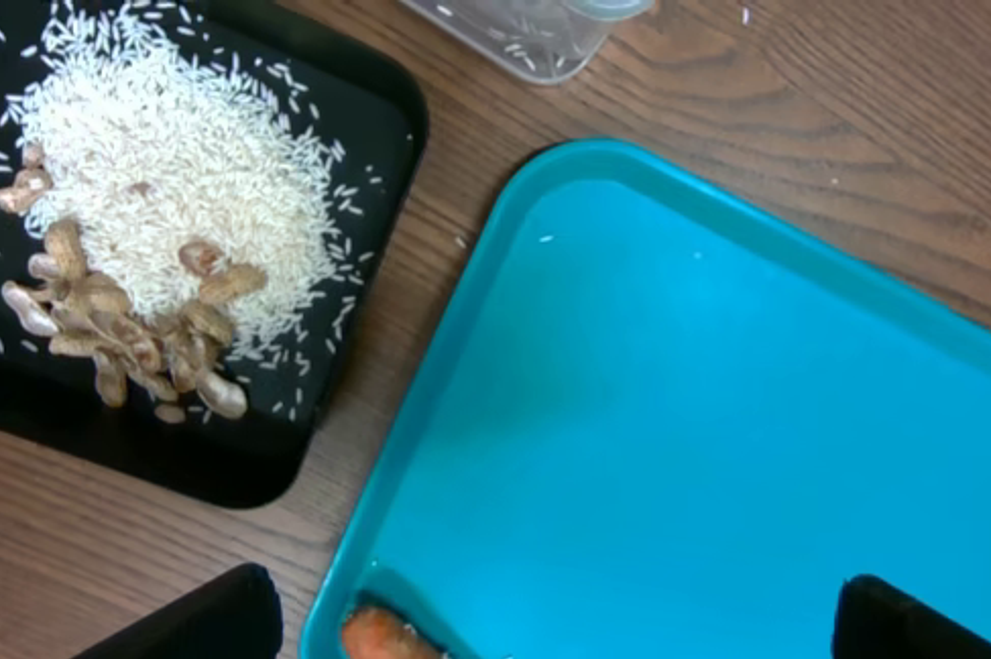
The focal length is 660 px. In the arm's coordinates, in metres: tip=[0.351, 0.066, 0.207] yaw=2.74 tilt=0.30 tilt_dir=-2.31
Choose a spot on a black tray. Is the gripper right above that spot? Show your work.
Black tray: pixel (214, 436)
Spot straight below the gripper: (509, 363)
Error right in the image ~ -0.132 m
Error up in the image ~ -0.032 m
Image right, in the arm's axes = (cos(yaw), sin(yaw)) = (cos(2.74), sin(2.74)) = (-0.920, 0.391)
Image up, in the arm's axes = (-sin(yaw), cos(yaw)) = (-0.391, -0.920)
Move = error right * image right + error up * image up = -0.132 * (-0.920, 0.391) + (-0.032) * (-0.391, -0.920) = (0.134, -0.022) m
Target = tip + move = (0.351, 0.066) + (0.134, -0.022) = (0.485, 0.044) m
Length of the move = sqrt(0.134**2 + (-0.022)**2) = 0.136 m
Lined up (within 0.02 m)? 0.136 >= 0.02, so no
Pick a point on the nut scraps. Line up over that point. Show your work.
Nut scraps: pixel (133, 336)
Spot straight below the gripper: (509, 363)
Error right in the image ~ -0.158 m
Error up in the image ~ 0.014 m
Image right, in the arm's axes = (cos(yaw), sin(yaw)) = (cos(2.74), sin(2.74)) = (-0.920, 0.391)
Image up, in the arm's axes = (-sin(yaw), cos(yaw)) = (-0.391, -0.920)
Move = error right * image right + error up * image up = -0.158 * (-0.920, 0.391) + 0.014 * (-0.391, -0.920) = (0.140, -0.075) m
Target = tip + move = (0.351, 0.066) + (0.140, -0.075) = (0.491, -0.009) m
Length of the move = sqrt(0.140**2 + (-0.075)**2) = 0.159 m
Lined up to begin with (within 0.02 m)? 0.159 >= 0.02, so no
